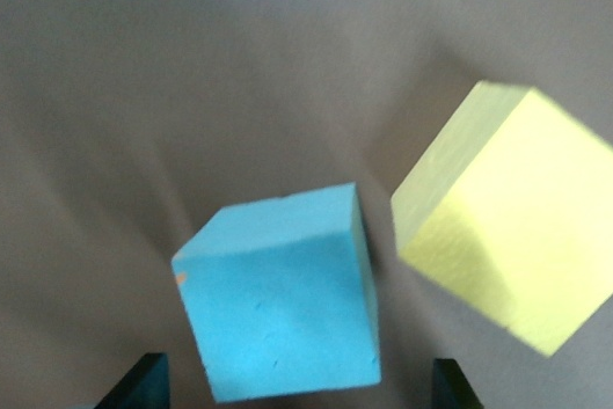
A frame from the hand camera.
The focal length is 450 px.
After turning this image 90 degrees to the left, is the yellow block located at 539,217 in the top or bottom half? Top
If the picture were mirrored top-to-bottom, would the yellow block located at 539,217 then sit nearer the bottom edge than the blue block located at 278,294? Yes
If this photo were flipped top-to-bottom, would the yellow block located at 539,217 be to the right or left of the blue block located at 278,294? Right
If the image were displayed upside down on a monitor, which of the blue block located at 278,294 or the yellow block located at 539,217 would a viewer see further up the screen? The blue block
